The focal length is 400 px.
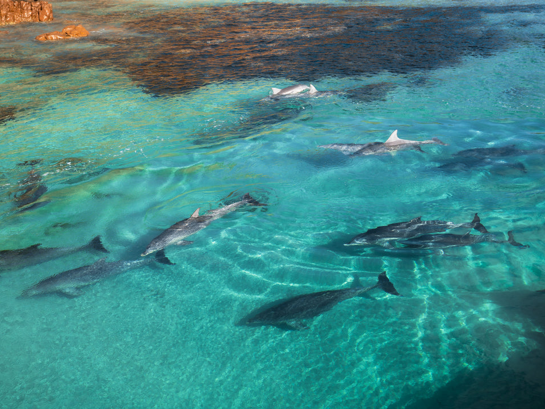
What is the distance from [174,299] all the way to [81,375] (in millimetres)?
1444

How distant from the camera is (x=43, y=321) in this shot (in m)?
5.28

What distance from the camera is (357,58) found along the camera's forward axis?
1703 centimetres

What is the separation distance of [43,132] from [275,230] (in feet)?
25.8

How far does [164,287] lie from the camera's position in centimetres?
579

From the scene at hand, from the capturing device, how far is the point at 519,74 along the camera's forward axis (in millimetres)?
13845

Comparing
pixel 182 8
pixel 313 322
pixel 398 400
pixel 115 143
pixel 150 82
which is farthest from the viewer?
pixel 182 8

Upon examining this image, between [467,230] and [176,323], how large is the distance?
4.76 meters

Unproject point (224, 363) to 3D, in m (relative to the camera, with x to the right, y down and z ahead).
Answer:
(-0.56, 1.87, 4.68)

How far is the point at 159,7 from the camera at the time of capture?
33.2 meters

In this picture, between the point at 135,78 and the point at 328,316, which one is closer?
the point at 328,316

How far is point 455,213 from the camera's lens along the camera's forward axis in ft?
23.4

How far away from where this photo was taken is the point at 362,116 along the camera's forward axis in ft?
38.3

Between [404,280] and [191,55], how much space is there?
52.6 feet

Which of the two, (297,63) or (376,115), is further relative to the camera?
(297,63)

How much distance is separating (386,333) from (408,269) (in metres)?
1.30

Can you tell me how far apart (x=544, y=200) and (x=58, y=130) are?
1166 cm

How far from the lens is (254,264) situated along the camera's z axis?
619 centimetres

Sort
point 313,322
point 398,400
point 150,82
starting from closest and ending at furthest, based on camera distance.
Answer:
point 398,400 → point 313,322 → point 150,82

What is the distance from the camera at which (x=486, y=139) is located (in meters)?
9.91

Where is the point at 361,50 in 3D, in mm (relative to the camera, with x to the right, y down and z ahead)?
(4043, -6976, 18100)

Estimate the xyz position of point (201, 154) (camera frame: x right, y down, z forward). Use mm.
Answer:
(-1756, -1238, 9798)

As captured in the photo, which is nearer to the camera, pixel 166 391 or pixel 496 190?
pixel 166 391
